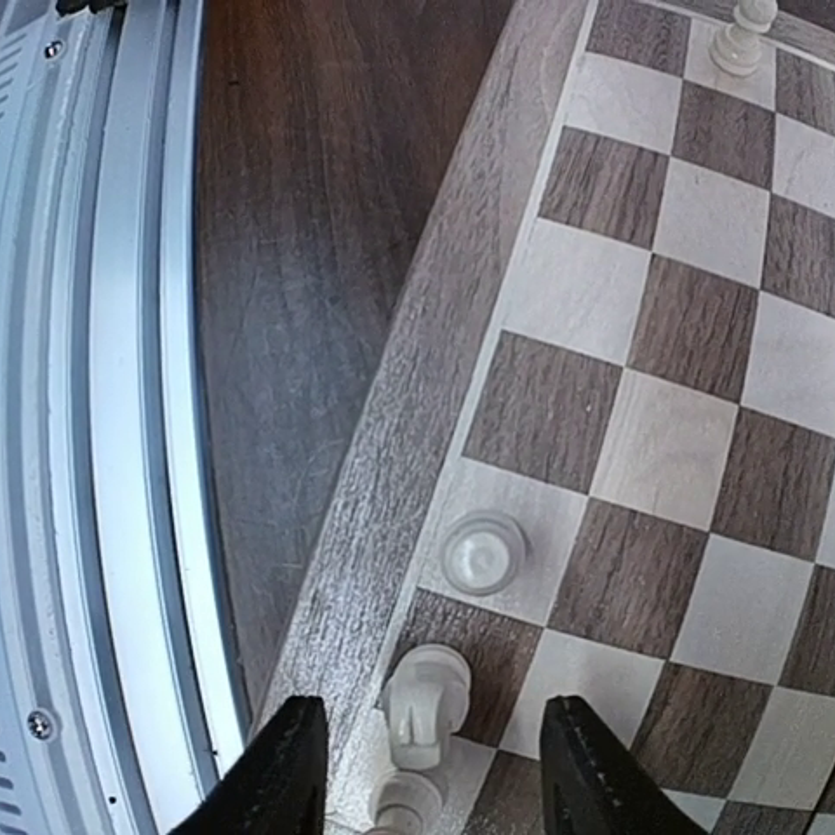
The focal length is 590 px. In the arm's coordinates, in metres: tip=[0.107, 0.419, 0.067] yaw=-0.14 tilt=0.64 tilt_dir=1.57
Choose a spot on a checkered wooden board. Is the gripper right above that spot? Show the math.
Checkered wooden board: pixel (719, 409)
Spot straight below the gripper: (433, 728)
Gap right in the image ≈ 0.065 m
Gap up in the image ≈ 0.061 m
Image right, in the arm's axes = (cos(yaw), sin(yaw)) = (cos(-0.14), sin(-0.14)) = (0.990, -0.140)
Image up, in the arm's axes = (-sin(yaw), cos(yaw)) = (0.140, 0.990)
Move = gap right × image right + gap up × image up = 0.065 × (0.990, -0.140) + 0.061 × (0.140, 0.990) = (0.073, 0.051) m
Goal = tip + move = (0.107, 0.419) + (0.073, 0.051) = (0.180, 0.470) m
Length of the move = √(0.073² + 0.051²) = 0.089 m
Lined up (within 0.02 m)? 0.089 ≥ 0.02, so no
